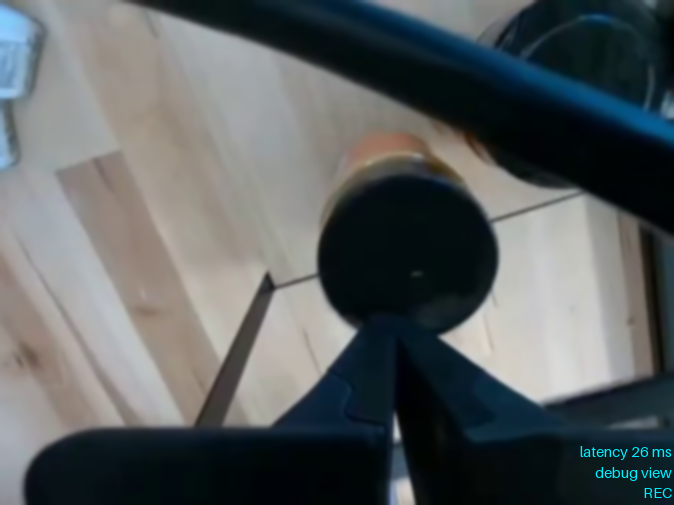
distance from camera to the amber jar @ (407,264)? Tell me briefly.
Somewhere near 108 millimetres.
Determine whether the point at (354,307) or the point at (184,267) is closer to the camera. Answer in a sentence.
I'd say the point at (354,307).
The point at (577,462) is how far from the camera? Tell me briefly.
Maybe 35 millimetres.
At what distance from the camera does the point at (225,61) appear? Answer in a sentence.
It's 199 millimetres away.
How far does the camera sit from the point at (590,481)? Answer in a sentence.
It's 35 millimetres away.
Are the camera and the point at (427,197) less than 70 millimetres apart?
no
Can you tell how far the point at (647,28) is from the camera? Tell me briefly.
Somewhere near 97 millimetres.
